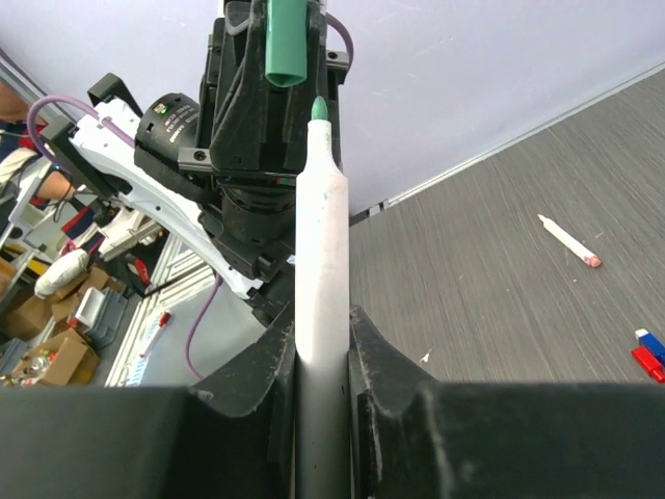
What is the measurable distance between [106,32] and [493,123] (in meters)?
0.64

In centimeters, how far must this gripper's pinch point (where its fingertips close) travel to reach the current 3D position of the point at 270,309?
42.0

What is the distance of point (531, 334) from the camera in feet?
1.58

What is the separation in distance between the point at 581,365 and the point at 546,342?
4.3 cm

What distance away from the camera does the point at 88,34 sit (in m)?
0.67

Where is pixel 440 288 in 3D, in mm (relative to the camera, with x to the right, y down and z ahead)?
(144, 52, 602)

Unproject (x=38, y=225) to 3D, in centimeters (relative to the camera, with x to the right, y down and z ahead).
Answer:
(-55.4, -4.6, 84.0)

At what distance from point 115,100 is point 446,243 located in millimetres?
455

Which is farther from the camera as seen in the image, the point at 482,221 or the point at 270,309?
the point at 482,221

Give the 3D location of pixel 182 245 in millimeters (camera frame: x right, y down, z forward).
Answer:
(-410, -10, 1226)

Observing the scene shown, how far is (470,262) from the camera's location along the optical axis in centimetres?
60.1

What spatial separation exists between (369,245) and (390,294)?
0.420 feet

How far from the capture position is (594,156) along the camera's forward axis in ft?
1.96

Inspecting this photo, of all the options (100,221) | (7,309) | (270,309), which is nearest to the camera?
(270,309)

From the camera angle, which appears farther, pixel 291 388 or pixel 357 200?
pixel 357 200

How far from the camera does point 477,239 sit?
62.0 centimetres

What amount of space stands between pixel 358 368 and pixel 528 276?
1.636 feet

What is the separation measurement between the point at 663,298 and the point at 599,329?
0.210 ft

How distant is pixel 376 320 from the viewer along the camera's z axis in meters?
0.63

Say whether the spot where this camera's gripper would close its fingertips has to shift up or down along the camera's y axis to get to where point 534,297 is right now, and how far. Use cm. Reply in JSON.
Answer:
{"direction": "down", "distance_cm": 3.5}

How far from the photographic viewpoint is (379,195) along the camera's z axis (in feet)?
2.88

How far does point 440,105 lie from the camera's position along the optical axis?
75.8 cm

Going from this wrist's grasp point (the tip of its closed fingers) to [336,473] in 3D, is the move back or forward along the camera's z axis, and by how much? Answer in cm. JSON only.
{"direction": "back", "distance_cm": 5.4}

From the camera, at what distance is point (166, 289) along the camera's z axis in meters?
1.09

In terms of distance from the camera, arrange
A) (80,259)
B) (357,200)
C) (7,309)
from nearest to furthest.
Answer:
(357,200)
(80,259)
(7,309)

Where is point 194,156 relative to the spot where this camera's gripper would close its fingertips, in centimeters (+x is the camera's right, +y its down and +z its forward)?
(-6.3, -6.5, 6.7)

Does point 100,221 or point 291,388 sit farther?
point 100,221
